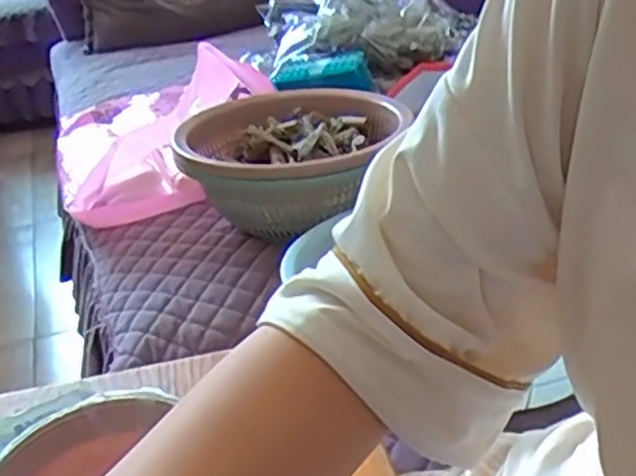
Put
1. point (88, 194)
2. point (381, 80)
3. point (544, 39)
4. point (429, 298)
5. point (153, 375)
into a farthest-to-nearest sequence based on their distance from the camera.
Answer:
point (381, 80) > point (88, 194) > point (153, 375) > point (429, 298) > point (544, 39)

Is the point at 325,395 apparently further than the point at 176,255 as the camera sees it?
No

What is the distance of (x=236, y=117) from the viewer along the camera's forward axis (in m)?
0.921

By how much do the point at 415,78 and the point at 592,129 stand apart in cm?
81.4

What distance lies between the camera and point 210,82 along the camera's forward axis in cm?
95.8

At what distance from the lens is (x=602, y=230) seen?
258 mm

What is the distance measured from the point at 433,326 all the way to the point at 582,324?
2.35 inches

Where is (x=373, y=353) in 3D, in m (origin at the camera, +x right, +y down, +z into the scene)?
(0.022, 0.045, 0.281)

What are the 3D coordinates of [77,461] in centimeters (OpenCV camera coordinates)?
(-13.2, 12.3, 40.2)

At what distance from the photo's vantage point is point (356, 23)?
1.126 metres

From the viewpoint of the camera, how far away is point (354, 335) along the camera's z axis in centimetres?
28.1

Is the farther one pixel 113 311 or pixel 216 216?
pixel 216 216

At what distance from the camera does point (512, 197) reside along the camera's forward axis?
10.52 inches

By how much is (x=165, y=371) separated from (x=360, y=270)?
30.2cm

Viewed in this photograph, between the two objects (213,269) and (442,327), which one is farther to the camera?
(213,269)

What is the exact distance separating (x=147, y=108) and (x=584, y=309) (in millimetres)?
1064

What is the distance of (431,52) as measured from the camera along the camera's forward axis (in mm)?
1103

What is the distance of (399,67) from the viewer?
1106 mm

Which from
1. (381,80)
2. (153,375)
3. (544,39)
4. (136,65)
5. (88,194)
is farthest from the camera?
(136,65)

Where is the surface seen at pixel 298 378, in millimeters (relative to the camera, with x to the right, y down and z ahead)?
(-7, 54, 279)

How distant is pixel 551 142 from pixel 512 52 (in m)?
0.035

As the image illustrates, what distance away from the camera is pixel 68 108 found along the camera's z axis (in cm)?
142.4

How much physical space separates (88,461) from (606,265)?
298mm
